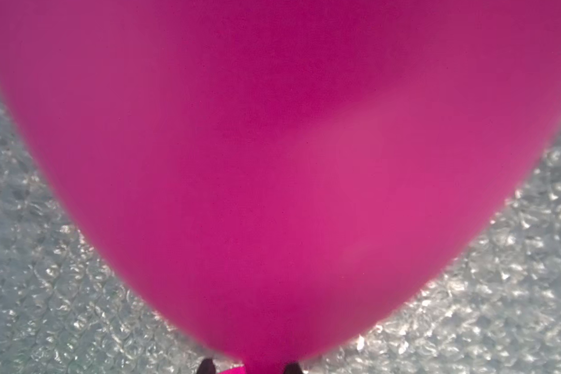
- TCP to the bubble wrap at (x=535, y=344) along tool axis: 1.3 cm
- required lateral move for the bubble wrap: Right
